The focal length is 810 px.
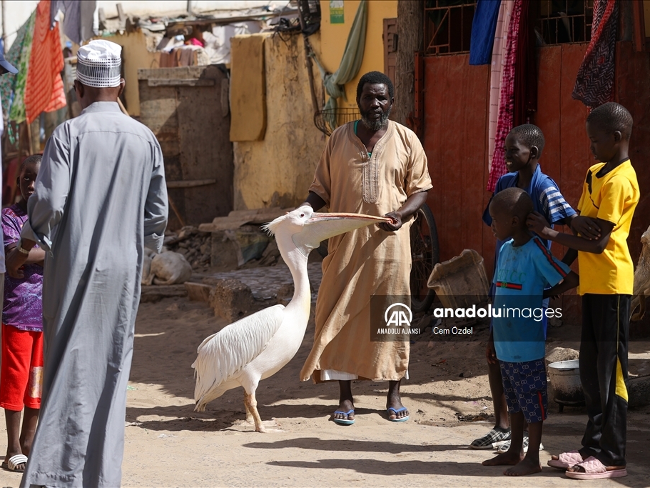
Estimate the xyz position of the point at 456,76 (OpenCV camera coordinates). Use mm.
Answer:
(1307, -1662, 8118)

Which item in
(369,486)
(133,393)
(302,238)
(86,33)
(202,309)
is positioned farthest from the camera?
(86,33)

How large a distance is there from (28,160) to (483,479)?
9.70 ft

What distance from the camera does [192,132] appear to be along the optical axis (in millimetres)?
14808

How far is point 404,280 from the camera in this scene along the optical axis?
18.1ft

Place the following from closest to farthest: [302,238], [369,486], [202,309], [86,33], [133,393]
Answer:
[369,486] < [302,238] < [133,393] < [202,309] < [86,33]

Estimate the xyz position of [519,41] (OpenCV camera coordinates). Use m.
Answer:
(1.75, -1.81, 7.33)

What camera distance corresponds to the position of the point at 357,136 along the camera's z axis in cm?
552

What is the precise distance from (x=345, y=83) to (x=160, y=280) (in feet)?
12.2

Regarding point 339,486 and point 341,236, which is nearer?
point 339,486

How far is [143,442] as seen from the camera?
4.97m

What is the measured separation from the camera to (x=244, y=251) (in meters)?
12.3

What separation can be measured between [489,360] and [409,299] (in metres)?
1.09

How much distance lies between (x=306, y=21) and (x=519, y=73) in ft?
17.7

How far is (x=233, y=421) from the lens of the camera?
5.57 m

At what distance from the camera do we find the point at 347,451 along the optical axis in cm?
475

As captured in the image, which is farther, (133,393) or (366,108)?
(133,393)

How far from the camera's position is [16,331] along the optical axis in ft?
14.3

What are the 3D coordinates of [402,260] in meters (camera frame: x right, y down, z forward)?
(0.52, 0.11, 5.50)

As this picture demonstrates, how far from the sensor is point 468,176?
8.03 metres

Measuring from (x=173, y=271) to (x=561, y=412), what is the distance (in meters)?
6.84

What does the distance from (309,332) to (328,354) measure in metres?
2.73
